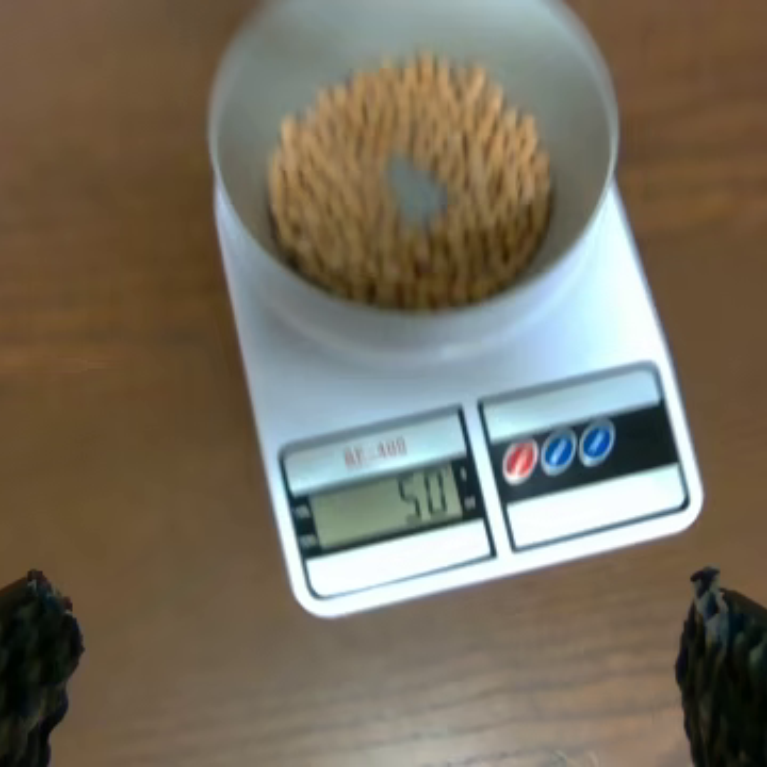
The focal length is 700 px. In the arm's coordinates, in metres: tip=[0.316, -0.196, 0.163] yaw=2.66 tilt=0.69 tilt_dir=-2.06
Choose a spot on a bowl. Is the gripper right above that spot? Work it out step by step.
Bowl: pixel (305, 41)
Going straight down, the gripper lands at: (375, 580)
Gap right in the image ≈ -0.025 m
Gap up in the image ≈ 0.167 m
Image right, in the arm's axes = (cos(yaw), sin(yaw)) = (cos(2.66), sin(2.66)) = (-0.886, 0.463)
Image up, in the arm's axes = (-sin(yaw), cos(yaw)) = (-0.463, -0.886)
Move = gap right * image right + gap up * image up = -0.025 * (-0.886, 0.463) + 0.167 * (-0.463, -0.886) = (-0.055, -0.160) m
New position = tip + move = (0.316, -0.196) + (-0.055, -0.160) = (0.261, -0.356) m
Length of the move = sqrt((-0.055)^2 + (-0.160)^2) = 0.169 m
Lined up (within 0.02 m)? 0.169 >= 0.02, so no
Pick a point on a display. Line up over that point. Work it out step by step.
Display: pixel (410, 501)
Going straight down, the gripper lands at: (375, 580)
Gap right in the image ≈ 0.012 m
Gap up in the image ≈ 0.027 m
Image right, in the arm's axes = (cos(yaw), sin(yaw)) = (cos(2.66), sin(2.66)) = (-0.886, 0.463)
Image up, in the arm's axes = (-sin(yaw), cos(yaw)) = (-0.463, -0.886)
Move = gap right * image right + gap up * image up = 0.012 * (-0.886, 0.463) + 0.027 * (-0.463, -0.886) = (-0.023, -0.018) m
New position = tip + move = (0.316, -0.196) + (-0.023, -0.018) = (0.293, -0.214) m
Length of the move = sqrt((-0.023)^2 + (-0.018)^2) = 0.029 m
Lined up before the move (within 0.02 m)? 0.029 >= 0.02, so no
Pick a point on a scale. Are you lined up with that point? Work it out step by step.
Scale: pixel (471, 429)
Going straight down, the gripper lands at: (375, 580)
Gap right in the image ≈ 0.033 m
Gap up in the image ≈ 0.052 m
Image right, in the arm's axes = (cos(yaw), sin(yaw)) = (cos(2.66), sin(2.66)) = (-0.886, 0.463)
Image up, in the arm's axes = (-sin(yaw), cos(yaw)) = (-0.463, -0.886)
Move = gap right * image right + gap up * image up = 0.033 * (-0.886, 0.463) + 0.052 * (-0.463, -0.886) = (-0.053, -0.031) m
New position = tip + move = (0.316, -0.196) + (-0.053, -0.031) = (0.263, -0.227) m
Length of the move = sqrt((-0.053)^2 + (-0.031)^2) = 0.061 m
Lined up (within 0.02 m)? 0.061 >= 0.02, so no
